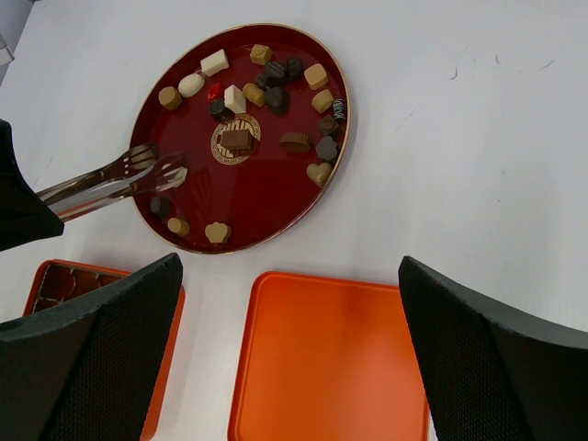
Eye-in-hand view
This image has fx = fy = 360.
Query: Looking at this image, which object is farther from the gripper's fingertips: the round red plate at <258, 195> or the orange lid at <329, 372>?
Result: The round red plate
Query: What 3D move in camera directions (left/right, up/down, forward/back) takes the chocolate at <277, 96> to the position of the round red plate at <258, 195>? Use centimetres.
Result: Left 2.1 cm, down 11.7 cm, back 0.6 cm
